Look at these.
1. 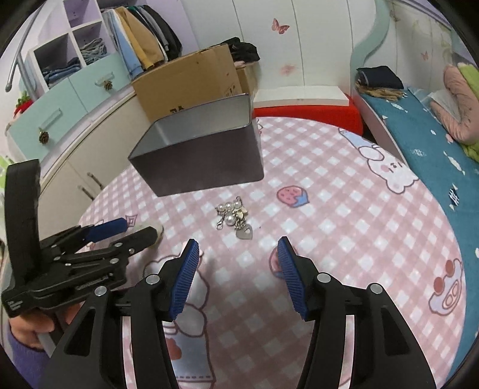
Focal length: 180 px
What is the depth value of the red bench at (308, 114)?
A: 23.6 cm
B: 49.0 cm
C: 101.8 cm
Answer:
C
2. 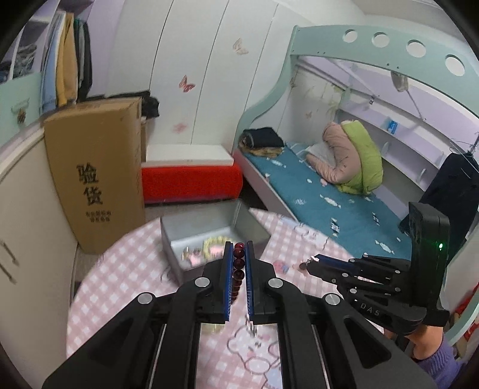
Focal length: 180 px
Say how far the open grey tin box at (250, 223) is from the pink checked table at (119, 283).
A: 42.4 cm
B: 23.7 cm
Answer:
B
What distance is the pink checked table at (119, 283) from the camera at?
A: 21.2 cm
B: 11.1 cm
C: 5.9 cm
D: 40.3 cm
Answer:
A
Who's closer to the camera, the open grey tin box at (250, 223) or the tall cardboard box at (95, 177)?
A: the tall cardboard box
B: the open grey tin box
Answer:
B
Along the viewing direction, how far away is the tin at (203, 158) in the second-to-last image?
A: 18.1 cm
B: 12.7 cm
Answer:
A
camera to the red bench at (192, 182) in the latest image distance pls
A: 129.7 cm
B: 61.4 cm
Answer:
A
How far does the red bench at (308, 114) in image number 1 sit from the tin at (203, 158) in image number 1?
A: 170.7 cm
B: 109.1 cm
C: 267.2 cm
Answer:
B
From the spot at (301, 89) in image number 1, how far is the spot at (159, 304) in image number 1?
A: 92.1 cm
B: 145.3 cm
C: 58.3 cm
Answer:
B
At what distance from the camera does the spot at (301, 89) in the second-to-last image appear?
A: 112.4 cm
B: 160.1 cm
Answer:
A
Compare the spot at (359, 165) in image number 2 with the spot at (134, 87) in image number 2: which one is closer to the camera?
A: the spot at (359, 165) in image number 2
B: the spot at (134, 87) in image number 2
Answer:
B
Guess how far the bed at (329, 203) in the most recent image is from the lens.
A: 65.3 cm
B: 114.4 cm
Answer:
B
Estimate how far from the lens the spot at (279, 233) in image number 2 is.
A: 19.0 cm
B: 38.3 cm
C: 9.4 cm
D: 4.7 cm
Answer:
B
